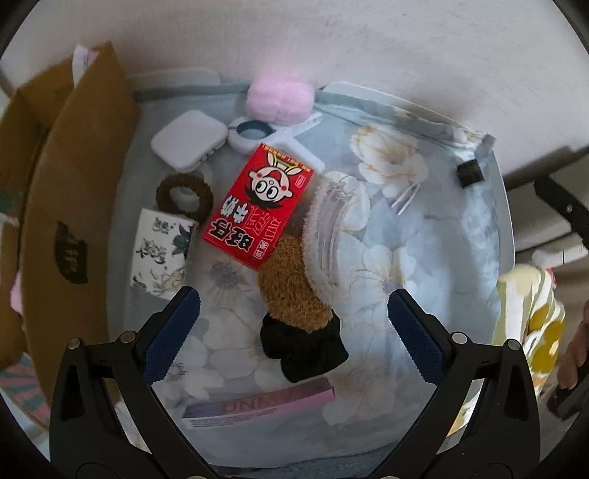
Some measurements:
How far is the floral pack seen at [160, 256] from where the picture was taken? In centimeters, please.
13.7cm.
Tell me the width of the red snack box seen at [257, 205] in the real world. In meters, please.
0.048m.
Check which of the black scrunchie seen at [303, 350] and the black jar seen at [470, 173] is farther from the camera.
The black jar.
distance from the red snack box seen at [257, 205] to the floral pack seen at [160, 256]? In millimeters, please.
79mm.
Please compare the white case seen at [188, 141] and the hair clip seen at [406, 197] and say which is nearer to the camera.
The white case.
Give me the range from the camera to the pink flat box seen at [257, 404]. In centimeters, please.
13.8cm.
